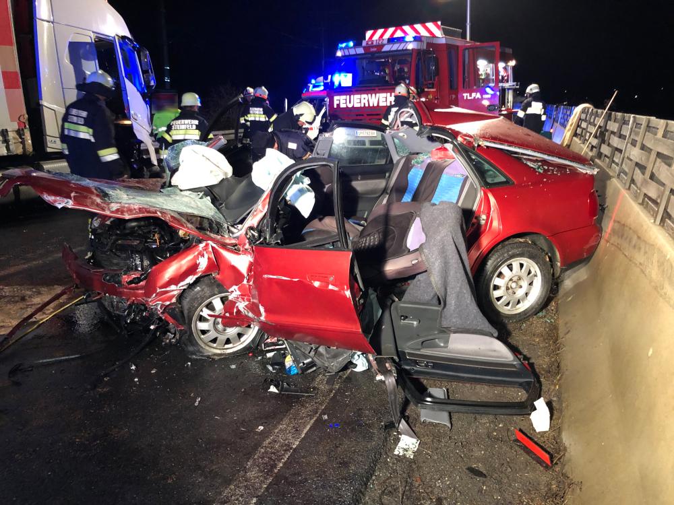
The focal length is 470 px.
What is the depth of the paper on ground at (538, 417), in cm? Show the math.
Opposite edges: (539, 398), (546, 431)
Actual size ≈ 20.9 cm
Size in the image = √((546 - 539)² + (431 - 398)²) = 34 px
Depth = focal length · actual size / size in the image = 470 · 20.9 / 34 = 288.9 cm
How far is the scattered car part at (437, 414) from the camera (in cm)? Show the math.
Opposite edges: (436, 387), (436, 423)
Actual size ≈ 22.7 cm
Size in the image = 423 - 387 = 36 px
Depth = focal length · actual size / size in the image = 470 · 22.7 / 36 = 296.4 cm
